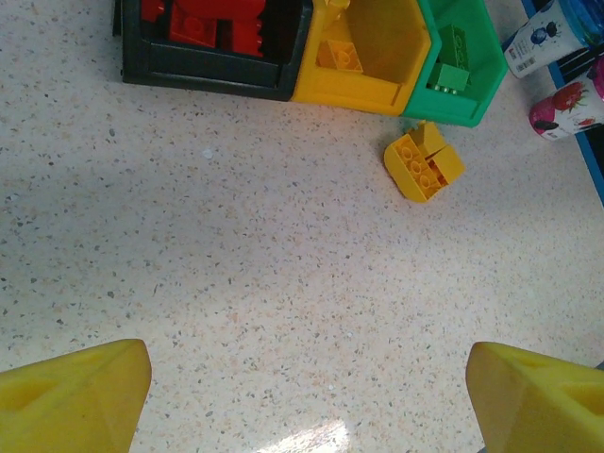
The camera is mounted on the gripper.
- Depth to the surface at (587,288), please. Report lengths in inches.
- 19.5 in.
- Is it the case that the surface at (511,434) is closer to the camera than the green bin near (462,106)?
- Yes.
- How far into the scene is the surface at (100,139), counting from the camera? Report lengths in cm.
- 23.5 cm.
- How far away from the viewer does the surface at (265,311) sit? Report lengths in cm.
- 25.8 cm.
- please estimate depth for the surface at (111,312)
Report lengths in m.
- 0.211 m.
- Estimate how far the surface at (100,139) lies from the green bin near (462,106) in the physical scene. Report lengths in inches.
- 13.5 in.
